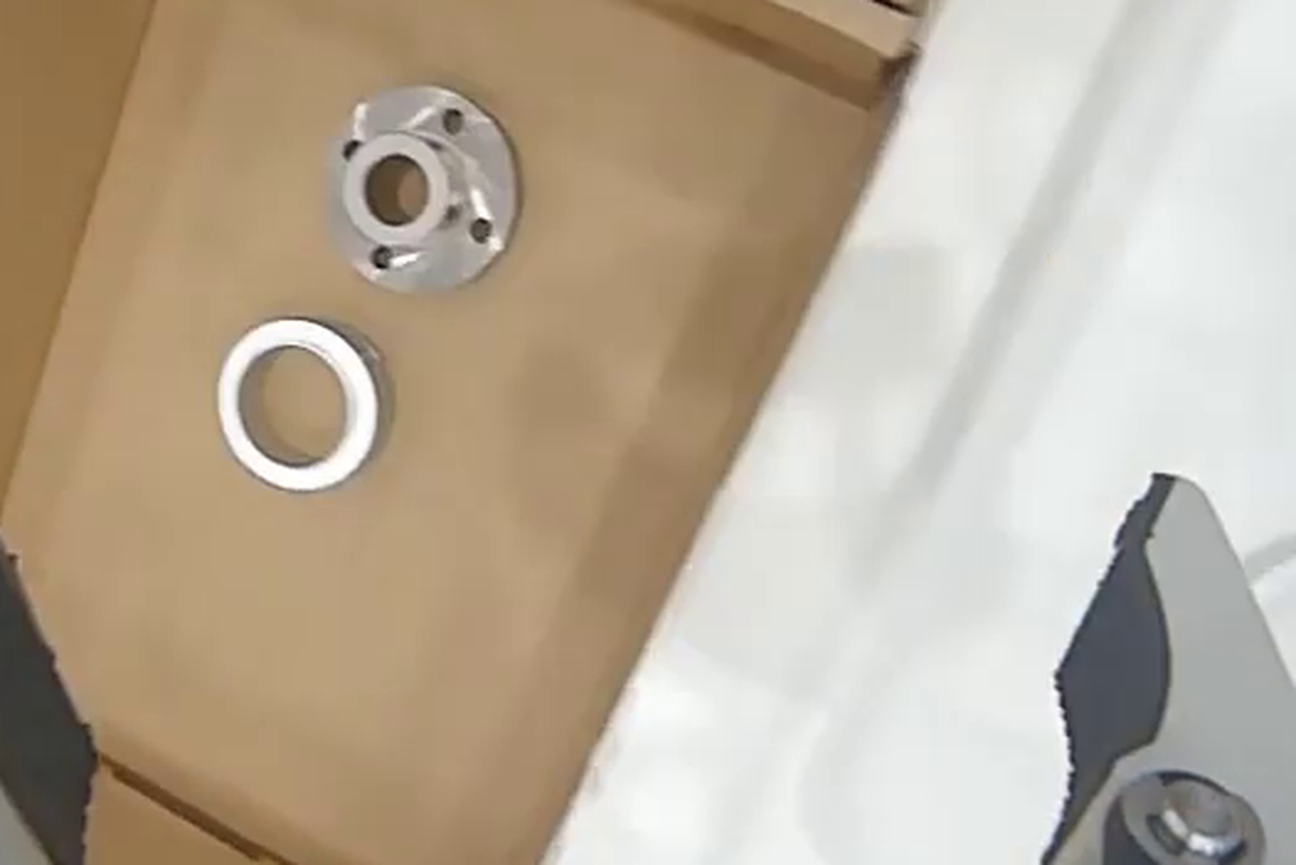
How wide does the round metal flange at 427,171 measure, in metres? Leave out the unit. 0.050
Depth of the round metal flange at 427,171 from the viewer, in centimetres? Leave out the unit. 30.5
